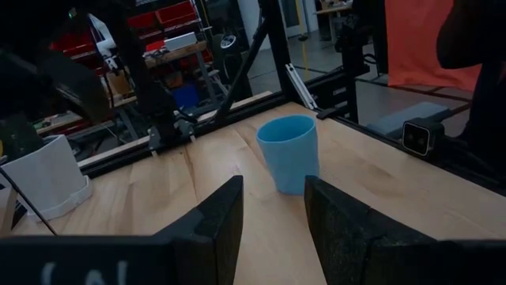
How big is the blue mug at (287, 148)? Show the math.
Real span ~ 12.5 cm
Endpoints: (283, 116), (295, 195)
Apparent span = sqrt((295 - 283)**2 + (195 - 116)**2) = 80 px
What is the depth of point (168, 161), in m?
0.63
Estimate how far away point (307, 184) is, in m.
0.10
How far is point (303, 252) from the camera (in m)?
0.30
